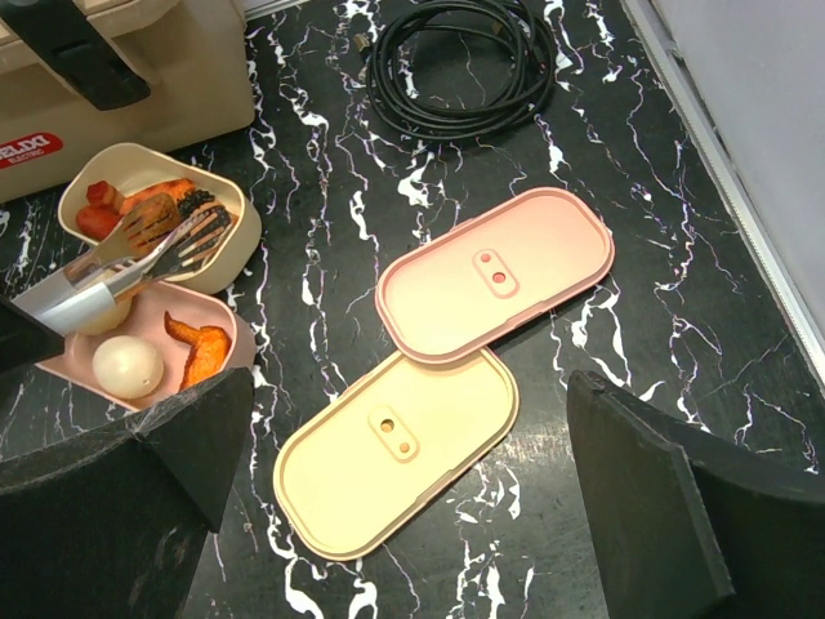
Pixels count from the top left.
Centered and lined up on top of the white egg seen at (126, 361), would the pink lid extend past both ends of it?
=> Yes
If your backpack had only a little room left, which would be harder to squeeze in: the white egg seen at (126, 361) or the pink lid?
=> The pink lid
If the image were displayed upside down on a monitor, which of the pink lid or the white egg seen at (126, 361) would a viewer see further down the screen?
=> The pink lid
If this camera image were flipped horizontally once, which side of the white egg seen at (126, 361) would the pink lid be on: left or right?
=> Left
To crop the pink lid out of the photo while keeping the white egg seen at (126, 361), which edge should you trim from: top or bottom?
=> Top
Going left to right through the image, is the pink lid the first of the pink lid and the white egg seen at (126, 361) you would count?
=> No
